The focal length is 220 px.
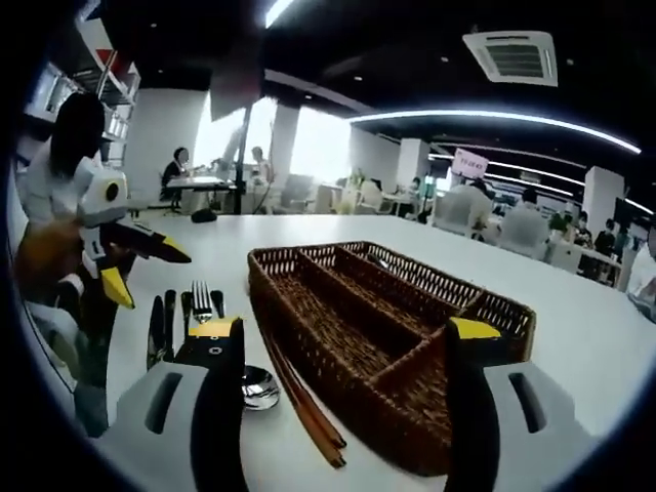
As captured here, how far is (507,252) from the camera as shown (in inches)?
29.21

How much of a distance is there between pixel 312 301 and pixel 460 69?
9.557 ft

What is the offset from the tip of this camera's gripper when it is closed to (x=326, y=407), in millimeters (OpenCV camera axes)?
(-21, 87, 3)

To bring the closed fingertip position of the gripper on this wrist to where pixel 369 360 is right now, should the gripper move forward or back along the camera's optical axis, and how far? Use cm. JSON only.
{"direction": "forward", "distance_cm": 6.2}

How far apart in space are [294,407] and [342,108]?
4.73 metres

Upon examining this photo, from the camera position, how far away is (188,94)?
97.24 inches

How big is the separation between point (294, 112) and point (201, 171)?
206.6 cm

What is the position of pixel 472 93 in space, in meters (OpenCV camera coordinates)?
(1.858, -1.889, 2.158)

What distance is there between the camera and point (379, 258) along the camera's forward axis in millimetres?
424

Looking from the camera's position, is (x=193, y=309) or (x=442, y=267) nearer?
(x=193, y=309)

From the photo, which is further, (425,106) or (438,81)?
(425,106)

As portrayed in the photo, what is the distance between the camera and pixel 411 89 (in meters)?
2.68

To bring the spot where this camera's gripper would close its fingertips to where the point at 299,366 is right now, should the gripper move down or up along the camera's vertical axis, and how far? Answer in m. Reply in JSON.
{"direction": "down", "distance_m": 0.069}

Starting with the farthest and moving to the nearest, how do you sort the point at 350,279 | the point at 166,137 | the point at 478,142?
the point at 478,142 > the point at 166,137 > the point at 350,279

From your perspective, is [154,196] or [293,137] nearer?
[154,196]

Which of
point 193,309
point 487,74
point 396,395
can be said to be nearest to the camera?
point 396,395

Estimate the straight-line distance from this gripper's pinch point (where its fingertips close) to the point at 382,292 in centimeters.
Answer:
19.9

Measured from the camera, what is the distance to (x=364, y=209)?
3413 millimetres

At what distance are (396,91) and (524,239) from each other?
2.81 meters

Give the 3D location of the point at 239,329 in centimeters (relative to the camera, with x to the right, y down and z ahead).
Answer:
(-5.3, 5.3, 9.9)

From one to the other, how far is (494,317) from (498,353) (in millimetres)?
250

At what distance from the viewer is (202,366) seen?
5.7cm

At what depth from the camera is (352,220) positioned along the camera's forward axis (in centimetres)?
95.1

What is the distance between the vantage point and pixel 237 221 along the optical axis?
670 mm

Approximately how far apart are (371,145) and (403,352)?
5.07 m

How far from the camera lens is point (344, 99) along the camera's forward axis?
3.49 meters

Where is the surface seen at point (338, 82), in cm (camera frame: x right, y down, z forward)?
(1.0, -242.3, 299.8)
